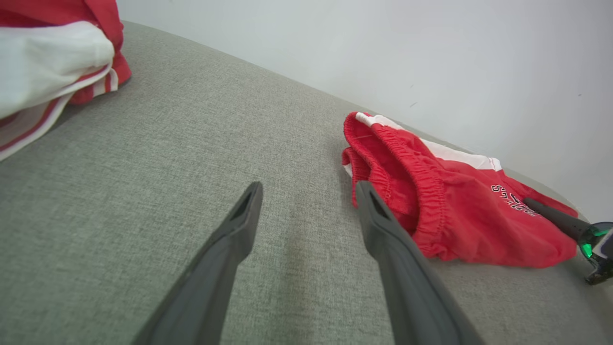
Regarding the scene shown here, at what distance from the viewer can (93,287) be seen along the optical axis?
95 millimetres

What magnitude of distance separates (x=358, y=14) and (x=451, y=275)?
47.7 centimetres

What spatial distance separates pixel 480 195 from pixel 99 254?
23.4 centimetres

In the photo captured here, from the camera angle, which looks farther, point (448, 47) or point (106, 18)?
point (448, 47)

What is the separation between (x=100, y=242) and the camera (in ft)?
0.348

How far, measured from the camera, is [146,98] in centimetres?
18.0

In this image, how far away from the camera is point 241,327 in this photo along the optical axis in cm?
10.7

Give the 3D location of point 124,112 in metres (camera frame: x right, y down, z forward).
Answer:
(-0.131, -0.052, 0.162)

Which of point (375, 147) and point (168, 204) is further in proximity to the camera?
point (375, 147)

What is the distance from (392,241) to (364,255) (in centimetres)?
8.6

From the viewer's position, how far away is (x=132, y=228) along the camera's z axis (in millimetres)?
115

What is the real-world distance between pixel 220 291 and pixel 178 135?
5.38 inches

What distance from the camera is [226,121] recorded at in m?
0.196

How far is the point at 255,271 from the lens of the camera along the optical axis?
0.407 ft

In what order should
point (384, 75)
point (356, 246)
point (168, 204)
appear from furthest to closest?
1. point (384, 75)
2. point (356, 246)
3. point (168, 204)

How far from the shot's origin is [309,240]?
0.148 meters

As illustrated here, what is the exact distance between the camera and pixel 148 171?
138 mm

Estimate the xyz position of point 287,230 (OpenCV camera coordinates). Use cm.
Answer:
(-1.2, 2.9, 14.7)

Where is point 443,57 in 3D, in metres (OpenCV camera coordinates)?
(0.292, -0.272, 0.480)

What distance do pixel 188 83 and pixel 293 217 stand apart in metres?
0.170

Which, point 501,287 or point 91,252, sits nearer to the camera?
point 91,252

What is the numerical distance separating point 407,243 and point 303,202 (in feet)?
0.324

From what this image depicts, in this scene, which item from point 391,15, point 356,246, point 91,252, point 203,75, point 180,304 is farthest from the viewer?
point 391,15
